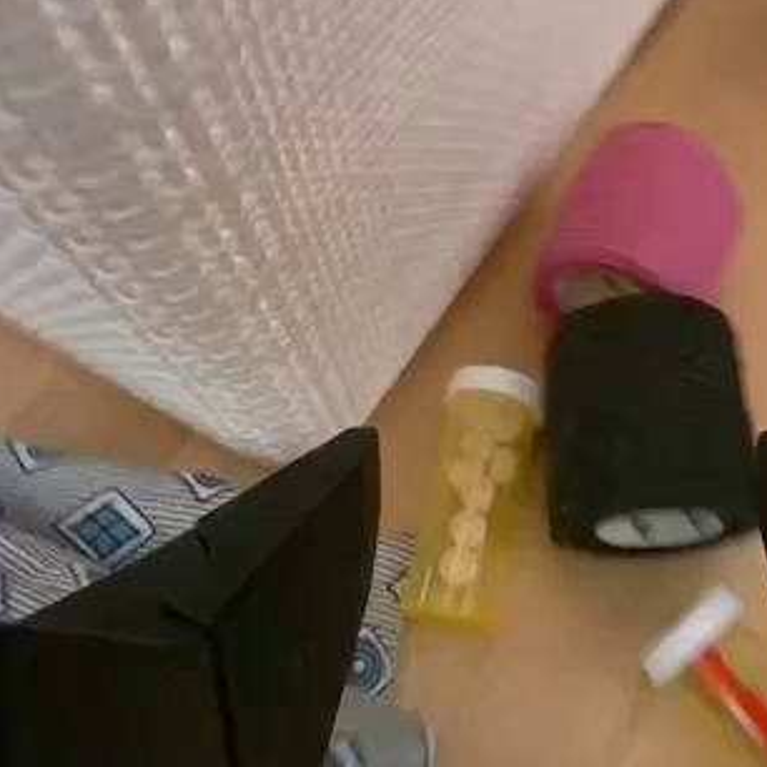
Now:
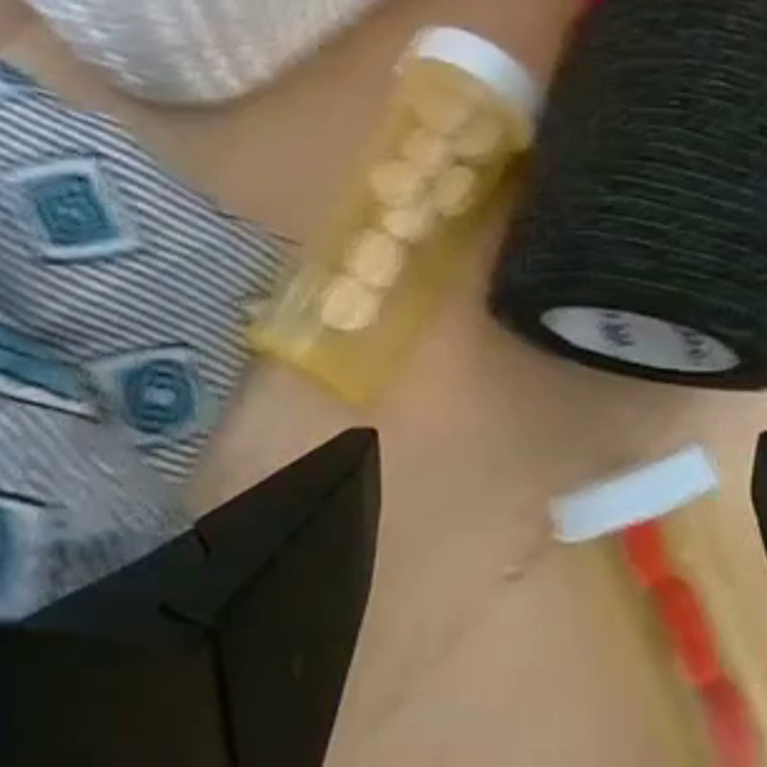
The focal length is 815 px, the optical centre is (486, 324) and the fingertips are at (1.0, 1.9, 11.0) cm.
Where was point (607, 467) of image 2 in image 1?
[668, 622]
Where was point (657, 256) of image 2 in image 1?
[650, 469]
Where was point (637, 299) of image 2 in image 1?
[648, 498]
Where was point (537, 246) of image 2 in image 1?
[572, 485]
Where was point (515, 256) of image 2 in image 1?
[559, 496]
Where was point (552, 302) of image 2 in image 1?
[593, 519]
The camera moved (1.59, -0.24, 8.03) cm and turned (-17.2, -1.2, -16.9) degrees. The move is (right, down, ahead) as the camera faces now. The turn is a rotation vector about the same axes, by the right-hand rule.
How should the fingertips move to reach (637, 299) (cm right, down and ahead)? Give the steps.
Match in image 1: (648, 498)
Lens distortion: small
Corrected for the turn = (648, 498) rotated by (17.2, 1.2, 16.9) degrees = (640, 295)
Shift in y = 295 - 299 = -4 px, too small to triangulate
Depth ~ 13.2 cm
Right of the camera = (x - centre x) * depth / focal length = (637 - 486) * 13.2 / 815 = 2.4 cm
Down from the camera = (y - centre y) * depth / focal length = (299 - 324) * 13.2 / 815 = -0.4 cm
From the fingertips = (right, down, depth) - fingertips = (2.4, -0.4, 13.2) - (1.0, 1.9, 11.0) = (1.4, -2.3, 2.2) cm
Would the fingertips close on that exact spot? no
